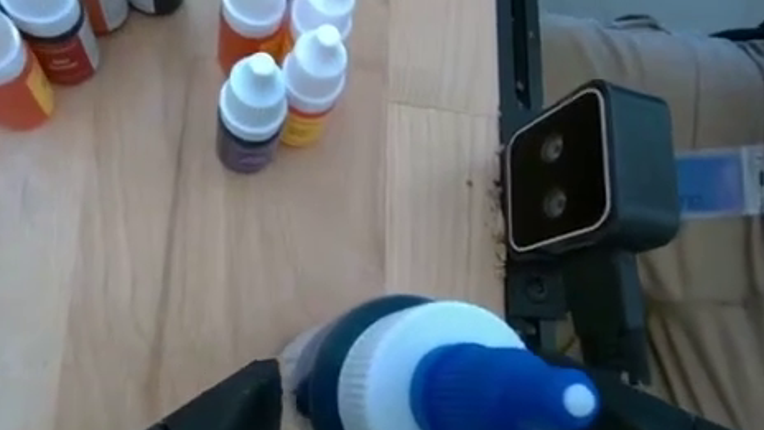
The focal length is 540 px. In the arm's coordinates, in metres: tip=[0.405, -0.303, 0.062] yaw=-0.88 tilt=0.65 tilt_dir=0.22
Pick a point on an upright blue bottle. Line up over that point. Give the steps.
Upright blue bottle: pixel (435, 397)
Where the gripper would land: (402, 369)
Error right in the image ~ -0.014 m, ignoring height (the point only appears right of the landing spot because of the viewpoint)
Error up in the image ~ -0.006 m
Image right, in the arm's axes = (cos(yaw), sin(yaw)) = (cos(-0.88), sin(-0.88)) = (0.637, -0.771)
Image up, in the arm's axes = (-sin(yaw), cos(yaw)) = (0.771, 0.637)
Move = error right * image right + error up * image up = -0.014 * (0.637, -0.771) + (-0.006) * (0.771, 0.637) = (-0.014, 0.007) m
New position = tip + move = (0.405, -0.303) + (-0.014, 0.007) = (0.391, -0.296) m
Length of the move = sqrt((-0.014)**2 + 0.007**2) = 0.016 m
Already lined up (within 0.02 m)? 0.016 < 0.02, so yes
